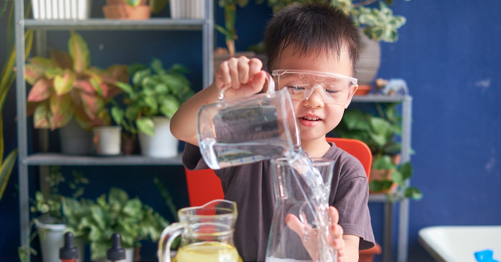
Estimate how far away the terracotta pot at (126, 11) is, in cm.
216.4
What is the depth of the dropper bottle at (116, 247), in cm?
81.5
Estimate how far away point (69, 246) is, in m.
0.836
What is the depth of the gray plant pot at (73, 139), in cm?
228.5
